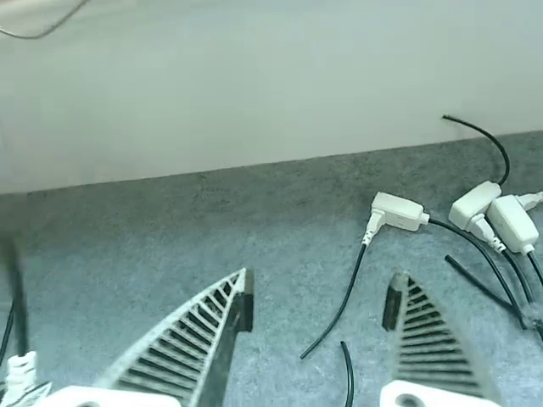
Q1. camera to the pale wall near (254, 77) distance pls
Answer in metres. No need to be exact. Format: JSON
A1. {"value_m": 0.40}

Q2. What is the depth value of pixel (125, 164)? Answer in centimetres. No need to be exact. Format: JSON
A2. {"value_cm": 53}

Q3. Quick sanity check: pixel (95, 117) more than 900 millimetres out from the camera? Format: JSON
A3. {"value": false}

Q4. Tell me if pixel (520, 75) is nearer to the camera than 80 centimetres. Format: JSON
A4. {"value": true}

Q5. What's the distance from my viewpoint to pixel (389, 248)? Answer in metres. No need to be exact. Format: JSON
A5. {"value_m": 0.39}

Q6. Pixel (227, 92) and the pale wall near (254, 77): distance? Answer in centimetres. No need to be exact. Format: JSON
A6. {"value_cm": 4}

